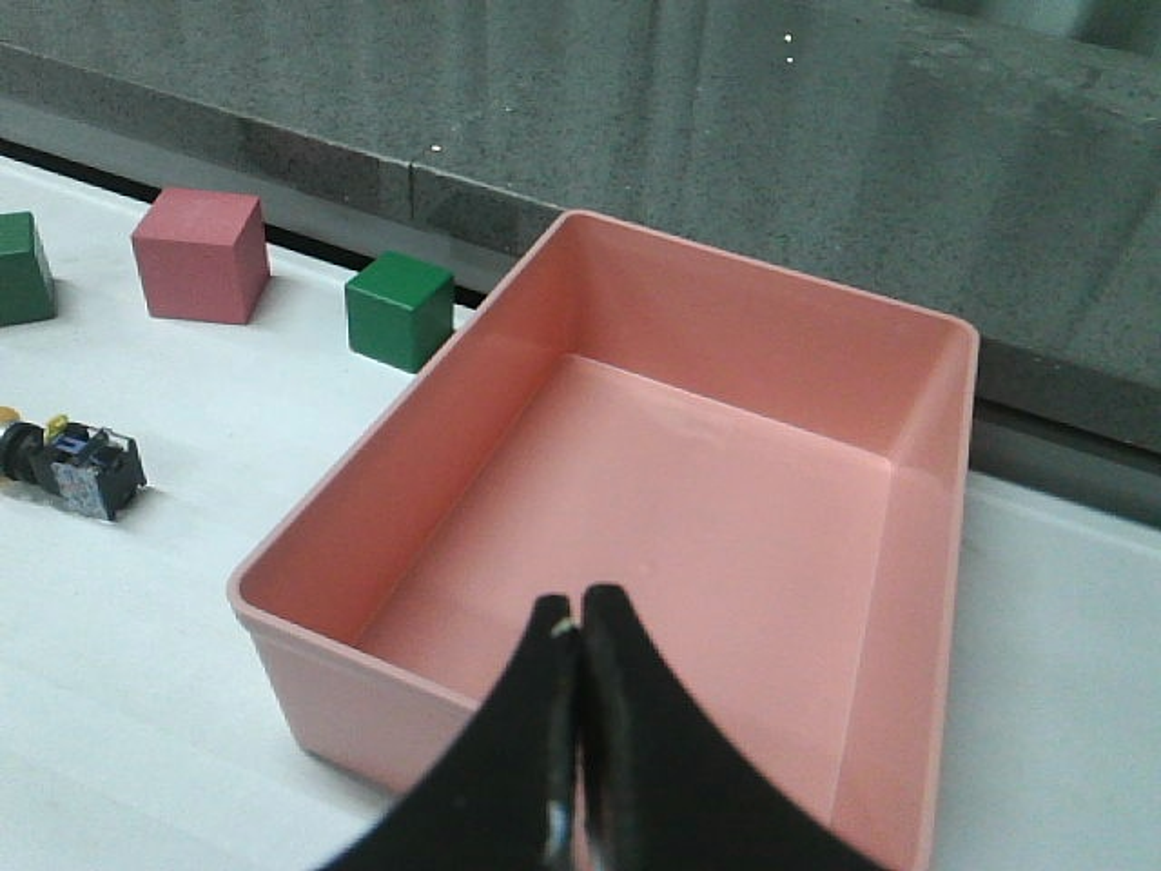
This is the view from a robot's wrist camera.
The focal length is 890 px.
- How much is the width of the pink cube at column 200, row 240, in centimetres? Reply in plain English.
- Width-wise, the pink cube at column 200, row 240 comes in at 7.7 centimeters.
